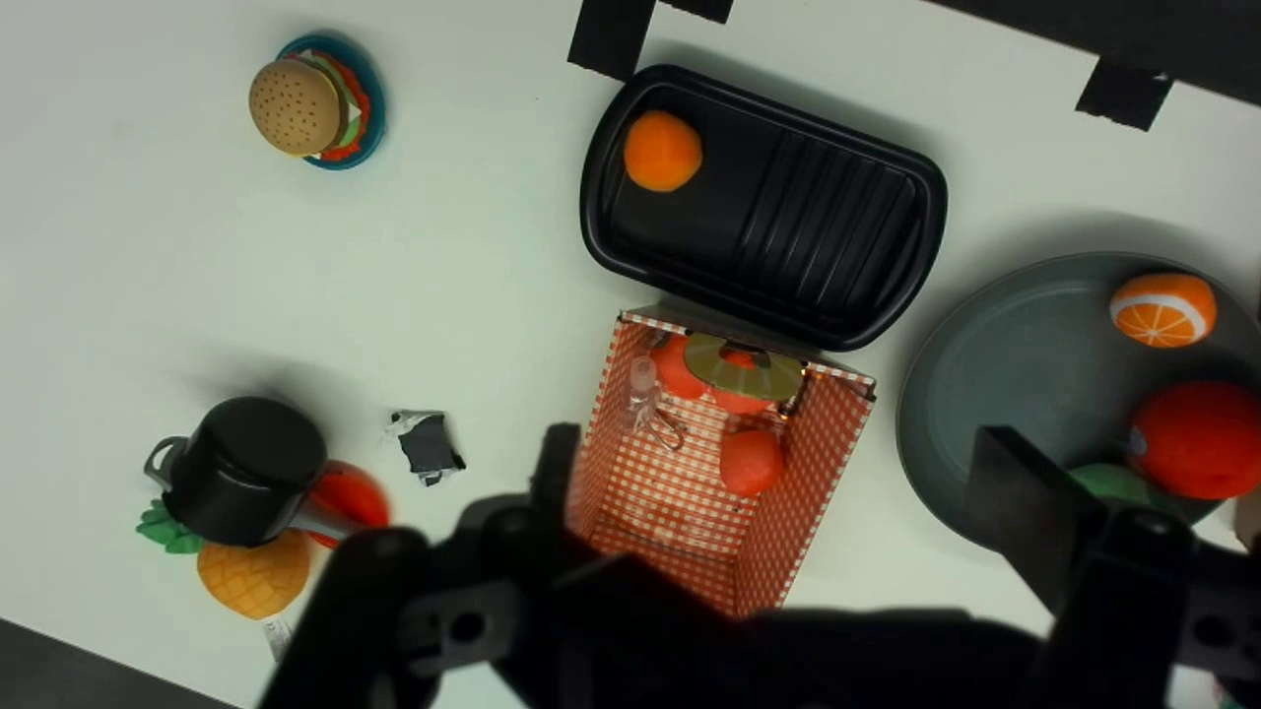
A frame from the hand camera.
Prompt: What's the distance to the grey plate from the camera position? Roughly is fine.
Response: 55 cm

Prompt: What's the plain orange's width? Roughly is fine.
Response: 6 cm

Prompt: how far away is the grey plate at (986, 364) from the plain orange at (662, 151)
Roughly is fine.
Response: 30 cm

